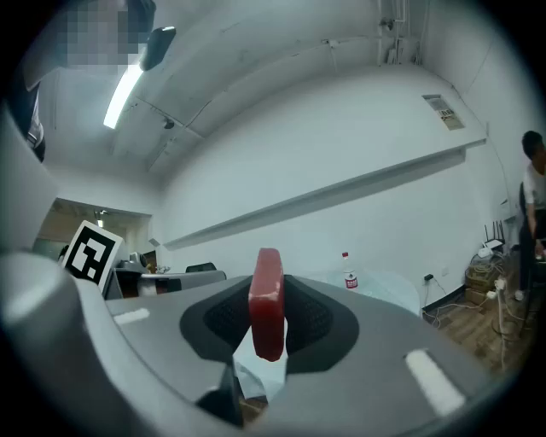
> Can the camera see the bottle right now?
Yep
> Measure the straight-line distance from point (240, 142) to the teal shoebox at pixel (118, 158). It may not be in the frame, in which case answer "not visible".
not visible
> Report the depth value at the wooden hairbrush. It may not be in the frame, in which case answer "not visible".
not visible
